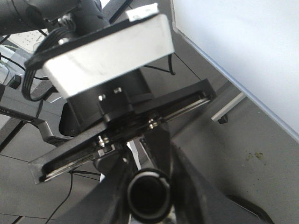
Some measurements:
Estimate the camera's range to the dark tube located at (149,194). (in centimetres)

9.4 centimetres

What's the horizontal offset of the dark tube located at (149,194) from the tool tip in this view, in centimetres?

left: 0.2 centimetres

